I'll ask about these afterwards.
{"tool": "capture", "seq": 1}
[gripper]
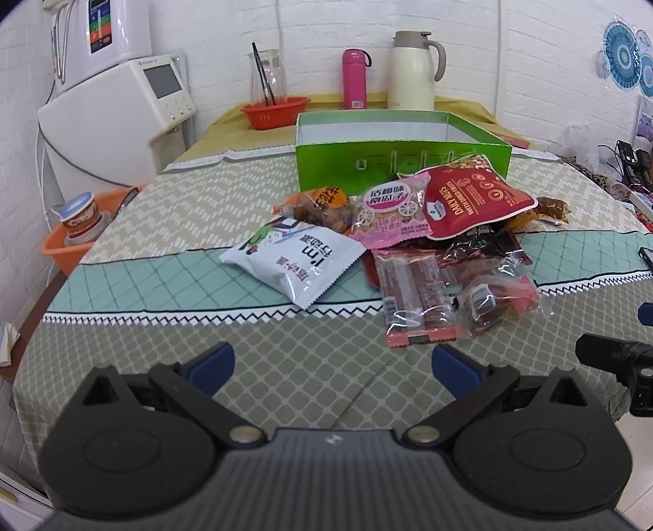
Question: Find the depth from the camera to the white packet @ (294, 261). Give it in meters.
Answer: 0.227

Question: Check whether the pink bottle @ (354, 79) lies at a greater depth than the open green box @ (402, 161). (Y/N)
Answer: Y.

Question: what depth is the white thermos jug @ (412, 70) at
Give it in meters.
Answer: 0.642

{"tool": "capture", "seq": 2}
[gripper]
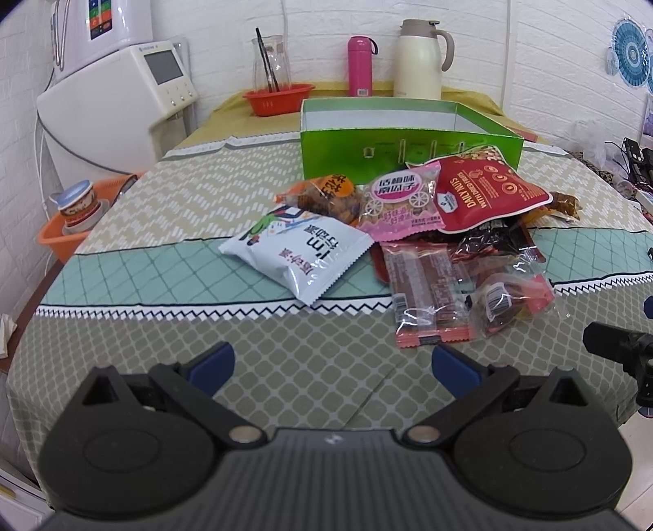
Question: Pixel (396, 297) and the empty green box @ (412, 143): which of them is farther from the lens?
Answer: empty green box @ (412, 143)

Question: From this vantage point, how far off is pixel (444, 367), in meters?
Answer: 0.120

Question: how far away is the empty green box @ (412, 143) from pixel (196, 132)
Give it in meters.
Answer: 0.554

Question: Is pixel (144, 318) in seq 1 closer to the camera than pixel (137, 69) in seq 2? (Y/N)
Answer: Y.

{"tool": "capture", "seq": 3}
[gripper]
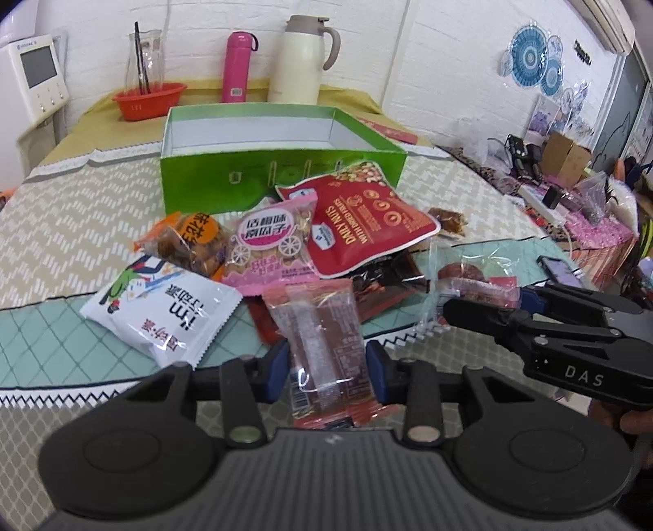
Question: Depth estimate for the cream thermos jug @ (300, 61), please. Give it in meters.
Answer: 0.602

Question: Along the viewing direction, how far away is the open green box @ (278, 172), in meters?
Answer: 0.291

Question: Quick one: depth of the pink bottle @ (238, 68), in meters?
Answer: 0.586

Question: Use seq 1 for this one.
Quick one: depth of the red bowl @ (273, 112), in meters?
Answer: 0.648

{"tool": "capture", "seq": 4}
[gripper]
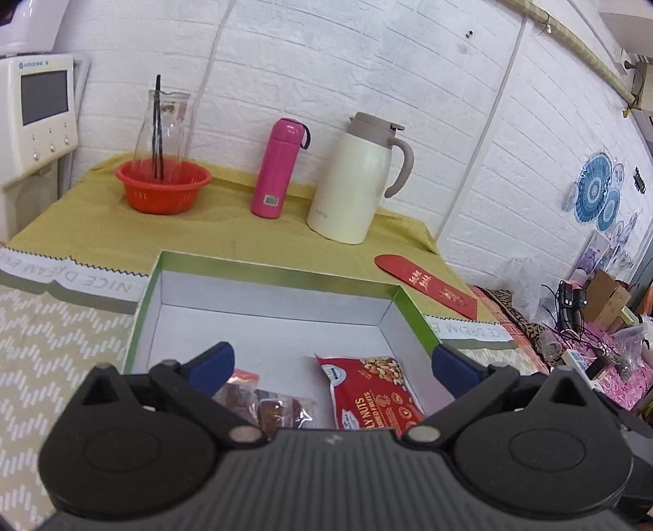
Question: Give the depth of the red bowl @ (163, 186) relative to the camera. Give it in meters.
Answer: 0.409

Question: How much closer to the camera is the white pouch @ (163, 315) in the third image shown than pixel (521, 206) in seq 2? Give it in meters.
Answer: 0.056

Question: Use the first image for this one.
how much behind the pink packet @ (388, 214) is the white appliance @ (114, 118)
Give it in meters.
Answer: 0.282

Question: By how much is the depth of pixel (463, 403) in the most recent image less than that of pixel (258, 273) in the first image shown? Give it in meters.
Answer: 0.167

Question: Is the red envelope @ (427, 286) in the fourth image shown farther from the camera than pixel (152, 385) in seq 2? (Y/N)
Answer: Y.

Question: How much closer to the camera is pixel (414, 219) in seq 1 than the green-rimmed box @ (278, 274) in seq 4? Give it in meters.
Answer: 0.069

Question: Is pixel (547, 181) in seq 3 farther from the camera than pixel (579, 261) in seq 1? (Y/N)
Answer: Y.

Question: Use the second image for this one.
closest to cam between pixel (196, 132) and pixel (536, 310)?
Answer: pixel (536, 310)

